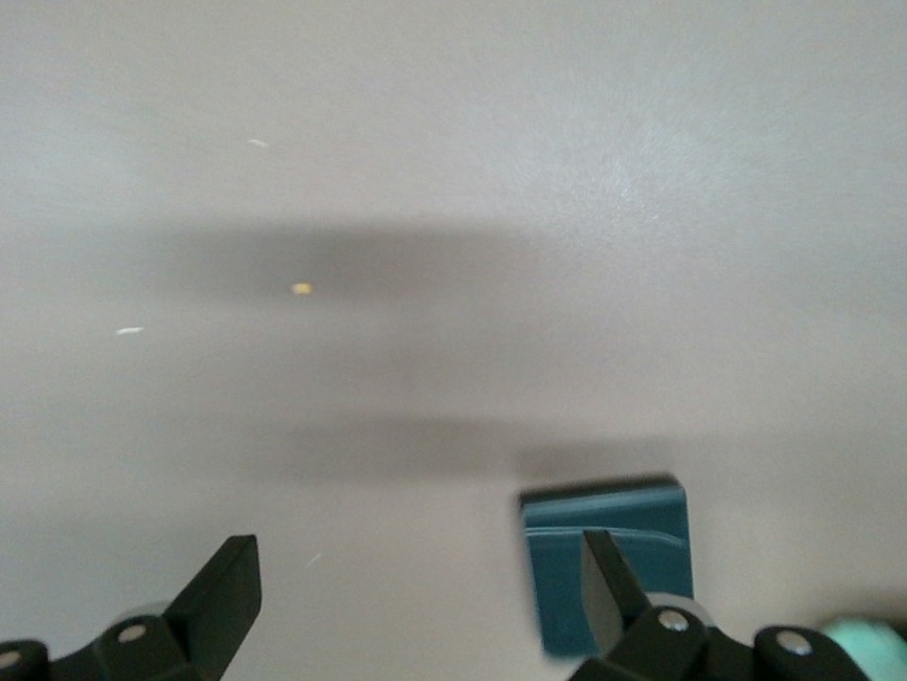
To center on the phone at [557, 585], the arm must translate right.
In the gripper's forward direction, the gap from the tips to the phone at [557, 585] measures 88 millimetres.
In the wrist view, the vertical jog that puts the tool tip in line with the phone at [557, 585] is 66 millimetres down.
